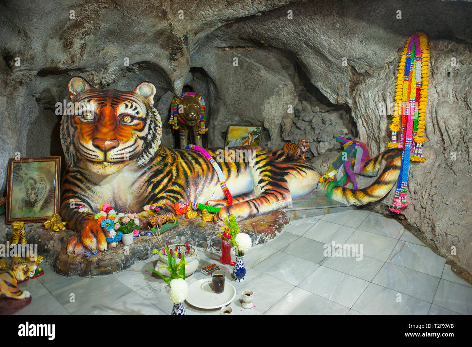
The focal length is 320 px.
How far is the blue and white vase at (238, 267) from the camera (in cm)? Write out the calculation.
Opposite edges: (238, 256), (238, 282)
Real size ≈ 24.5 cm
Apparent size = 282 − 256 = 26 px
Depth = focal length × real size / apparent size = 320 × 24.5 / 26 = 301.5 cm
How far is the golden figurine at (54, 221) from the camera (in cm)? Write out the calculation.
Opposite edges: (43, 223), (66, 222)
Real size ≈ 25.8 cm
Apparent size = √((66 − 43)² + (223 − 222)²) = 23 px
Depth = focal length × real size / apparent size = 320 × 25.8 / 23 = 359.0 cm
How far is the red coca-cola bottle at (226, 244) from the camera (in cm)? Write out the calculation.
Opposite edges: (226, 228), (225, 264)
Real size ≈ 38.3 cm
Apparent size = √((226 − 225)² + (264 − 228)²) = 36 px
Depth = focal length × real size / apparent size = 320 × 38.3 / 36 = 340.4 cm
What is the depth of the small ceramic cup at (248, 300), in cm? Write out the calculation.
Opposite edges: (247, 289), (247, 309)
Real size ≈ 16.0 cm
Apparent size = 309 − 289 = 20 px
Depth = focal length × real size / apparent size = 320 × 16.0 / 20 = 256.0 cm
